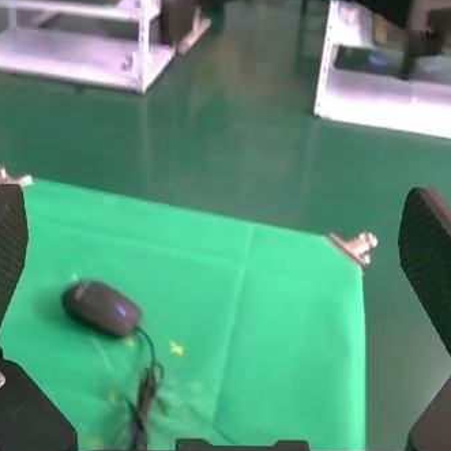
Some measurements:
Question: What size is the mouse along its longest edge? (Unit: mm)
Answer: 96 mm

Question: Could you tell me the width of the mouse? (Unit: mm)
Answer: 52 mm

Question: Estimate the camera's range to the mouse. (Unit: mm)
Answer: 704 mm

